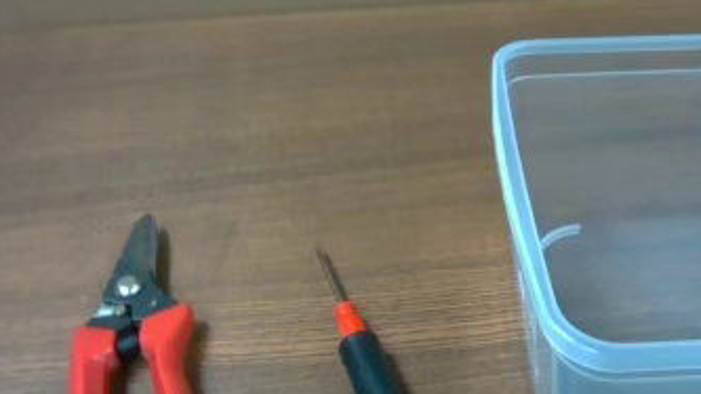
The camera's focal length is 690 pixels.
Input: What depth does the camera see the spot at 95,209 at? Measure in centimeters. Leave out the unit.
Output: 41.0
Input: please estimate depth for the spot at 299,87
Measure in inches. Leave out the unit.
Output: 19.7
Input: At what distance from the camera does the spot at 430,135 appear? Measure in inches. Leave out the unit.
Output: 17.1
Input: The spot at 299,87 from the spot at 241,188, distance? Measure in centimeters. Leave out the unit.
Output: 11.8
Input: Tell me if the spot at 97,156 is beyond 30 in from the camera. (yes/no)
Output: no
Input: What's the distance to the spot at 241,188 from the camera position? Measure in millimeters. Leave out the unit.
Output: 409
